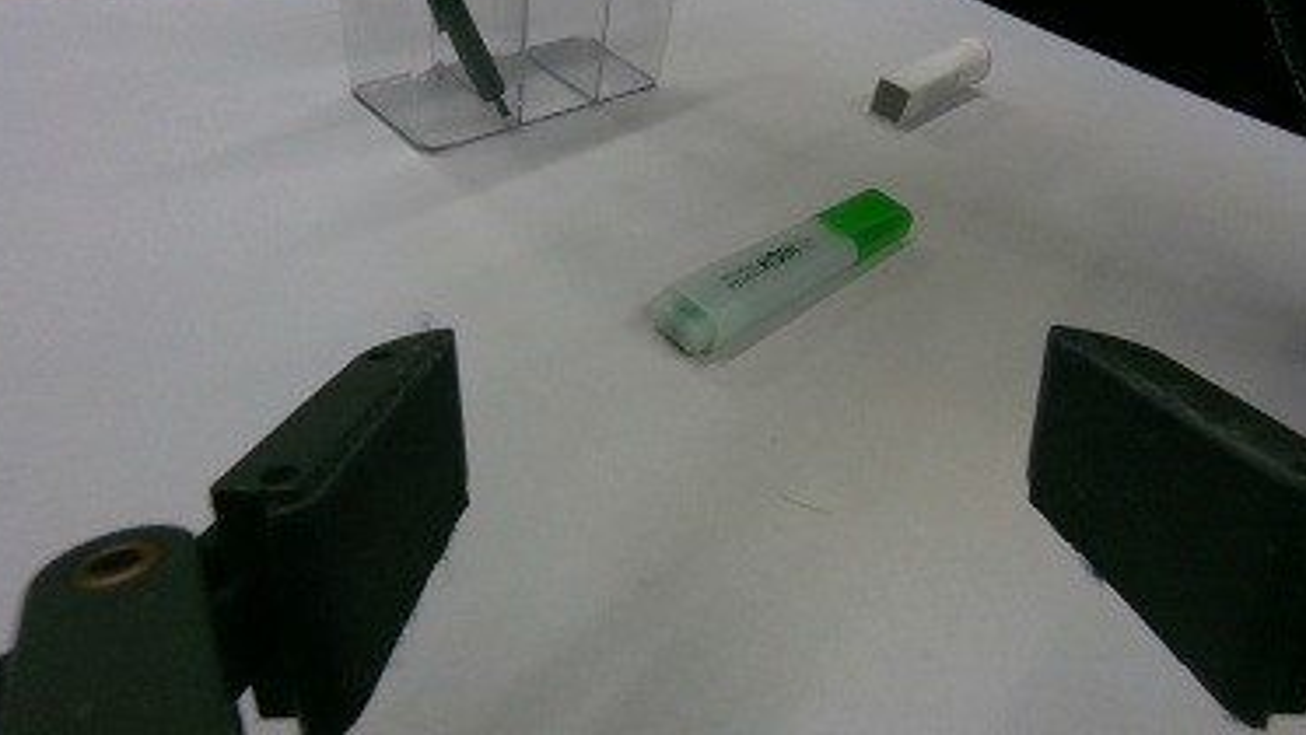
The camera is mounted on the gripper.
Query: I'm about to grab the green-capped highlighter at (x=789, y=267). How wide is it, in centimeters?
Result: 2.3 centimeters
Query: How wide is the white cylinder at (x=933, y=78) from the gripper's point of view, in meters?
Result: 0.030 meters
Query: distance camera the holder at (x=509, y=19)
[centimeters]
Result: 27.3 centimeters
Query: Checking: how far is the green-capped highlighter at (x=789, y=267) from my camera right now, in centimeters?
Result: 25.2 centimeters
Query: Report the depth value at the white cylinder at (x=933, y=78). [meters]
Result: 0.377 meters
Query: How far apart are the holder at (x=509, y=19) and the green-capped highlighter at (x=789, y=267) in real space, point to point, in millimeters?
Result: 135 millimeters
